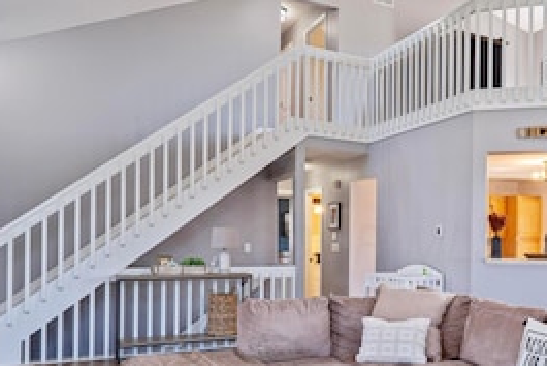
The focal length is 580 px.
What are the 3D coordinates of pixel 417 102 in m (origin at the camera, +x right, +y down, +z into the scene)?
(1.78, -0.96, 6.92)

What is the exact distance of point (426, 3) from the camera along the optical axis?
30.9 ft

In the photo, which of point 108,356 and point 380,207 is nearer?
point 108,356

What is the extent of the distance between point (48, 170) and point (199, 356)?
4072mm

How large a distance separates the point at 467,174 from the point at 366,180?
2.61 m

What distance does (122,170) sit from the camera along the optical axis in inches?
256

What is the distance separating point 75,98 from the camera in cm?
745

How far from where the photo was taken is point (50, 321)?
6367 mm

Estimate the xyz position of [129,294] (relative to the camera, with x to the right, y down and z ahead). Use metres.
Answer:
(-1.53, 1.26, 6.61)

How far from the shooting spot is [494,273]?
566cm

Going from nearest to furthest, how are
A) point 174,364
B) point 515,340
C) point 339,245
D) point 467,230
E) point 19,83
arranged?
point 515,340 < point 174,364 < point 467,230 < point 19,83 < point 339,245

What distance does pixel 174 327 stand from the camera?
260 inches

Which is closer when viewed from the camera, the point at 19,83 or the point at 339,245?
the point at 19,83

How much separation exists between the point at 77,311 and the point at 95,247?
2.33 ft

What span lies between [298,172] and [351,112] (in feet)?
4.49

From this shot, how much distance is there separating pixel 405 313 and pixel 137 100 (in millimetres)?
4942

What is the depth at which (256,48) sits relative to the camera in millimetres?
8218

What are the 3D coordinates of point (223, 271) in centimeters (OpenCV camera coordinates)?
(-49, 99, 640)

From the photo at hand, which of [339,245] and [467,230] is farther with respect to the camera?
[339,245]

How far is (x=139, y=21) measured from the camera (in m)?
7.80

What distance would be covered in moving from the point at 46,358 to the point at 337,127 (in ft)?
13.9

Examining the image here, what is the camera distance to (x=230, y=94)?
712cm

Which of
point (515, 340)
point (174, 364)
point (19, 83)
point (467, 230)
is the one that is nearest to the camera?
point (515, 340)
